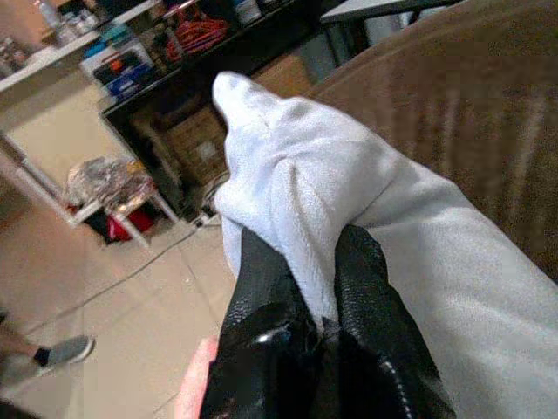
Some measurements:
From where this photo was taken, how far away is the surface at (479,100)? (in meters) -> It's roughly 0.417 m from the lens.
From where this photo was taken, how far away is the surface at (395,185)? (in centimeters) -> Looks like 11.4 cm.
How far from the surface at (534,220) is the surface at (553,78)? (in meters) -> Around 0.150 m.
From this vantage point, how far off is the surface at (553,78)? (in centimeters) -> Its depth is about 35.6 cm.
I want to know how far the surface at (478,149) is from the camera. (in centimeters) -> About 42.9 cm.
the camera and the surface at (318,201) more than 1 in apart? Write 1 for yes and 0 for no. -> 1
